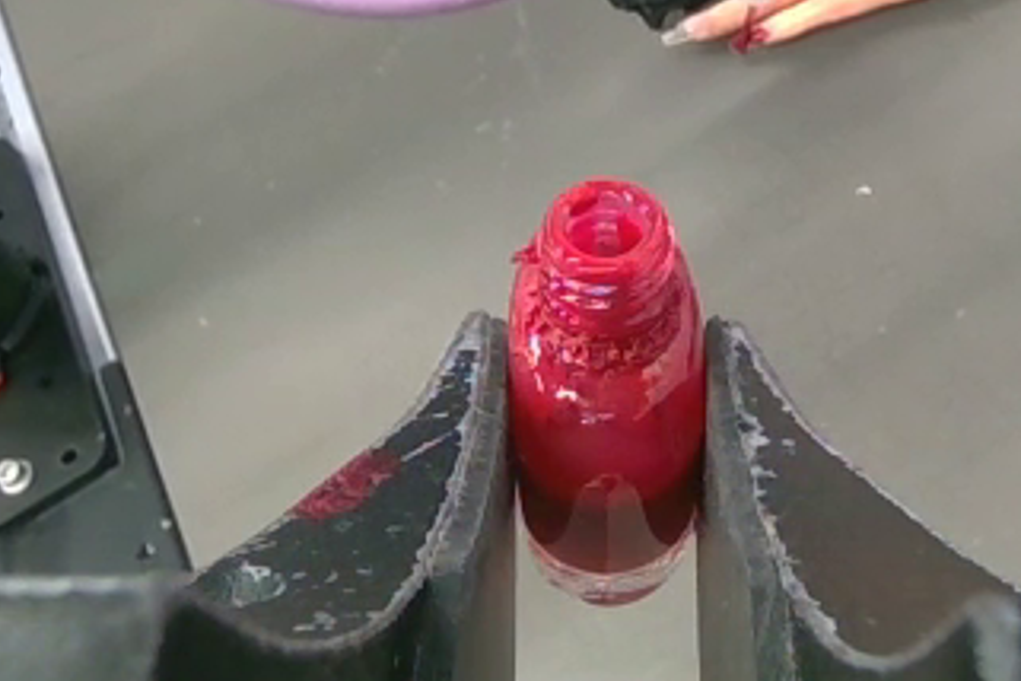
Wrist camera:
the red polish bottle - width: 2.0 cm
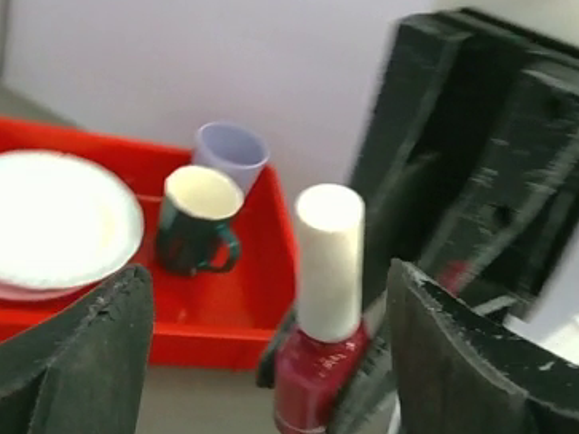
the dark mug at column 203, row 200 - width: 8.0 cm
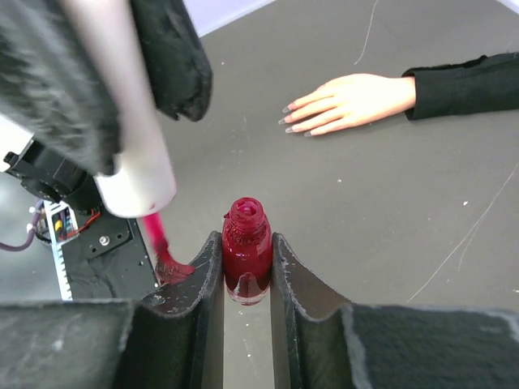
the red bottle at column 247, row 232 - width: 1.8 cm
